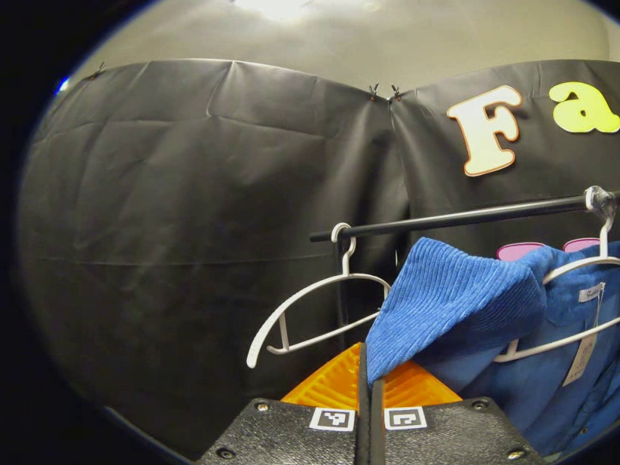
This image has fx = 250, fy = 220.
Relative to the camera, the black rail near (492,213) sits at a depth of 21 cm.
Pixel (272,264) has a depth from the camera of 52 cm.
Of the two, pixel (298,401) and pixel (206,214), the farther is pixel (206,214).
